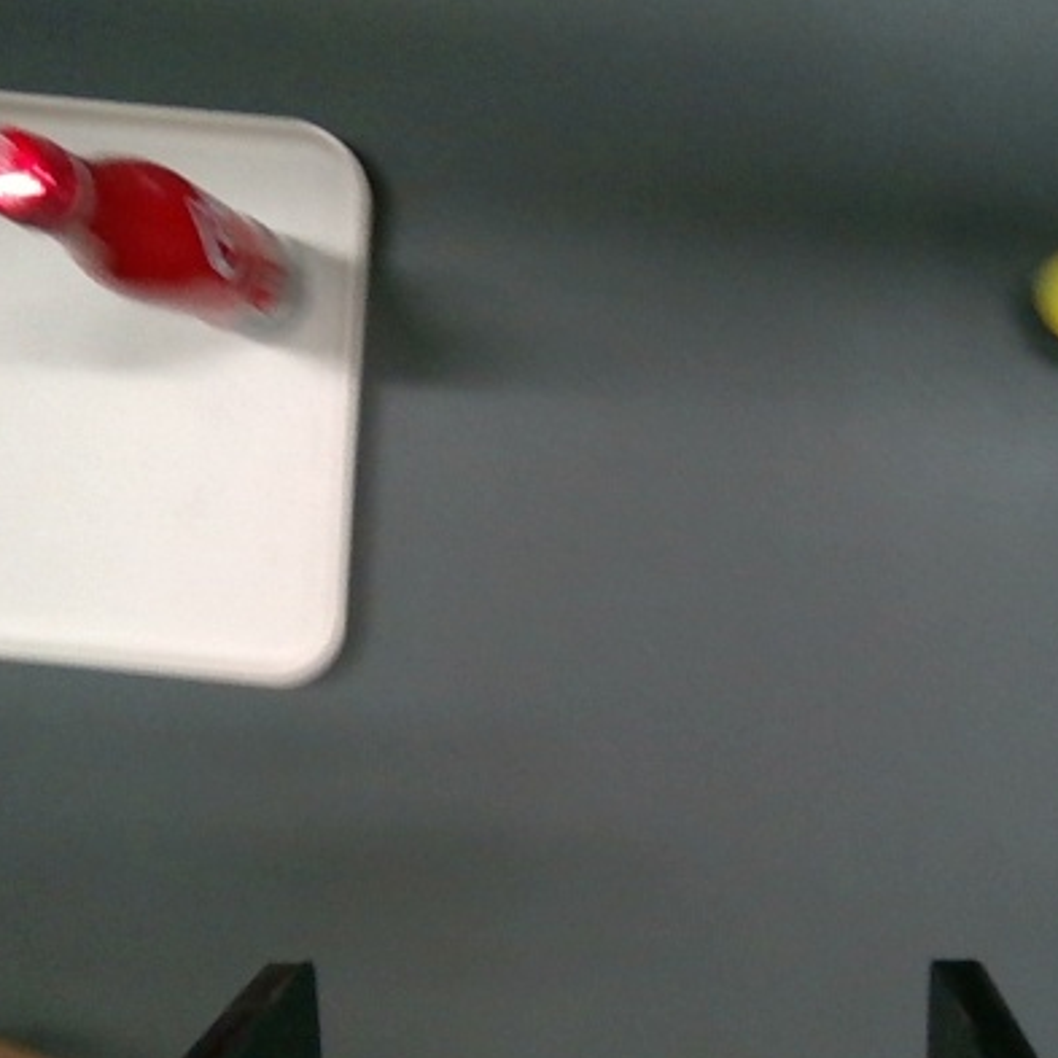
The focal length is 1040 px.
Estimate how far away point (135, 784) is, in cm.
53.2
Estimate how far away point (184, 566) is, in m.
0.516
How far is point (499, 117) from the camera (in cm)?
48.9
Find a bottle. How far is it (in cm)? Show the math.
Location: (135, 224)
Edge pixels: (107, 283), (147, 163)
Span in pixels = sqrt((147 - 107)^2 + (283 - 163)^2) = 126 px
Real span ≈ 4.5 cm
Depth = focal length * real span / span in pixels = 1040 * 4.5 / 126 = 37.1 cm
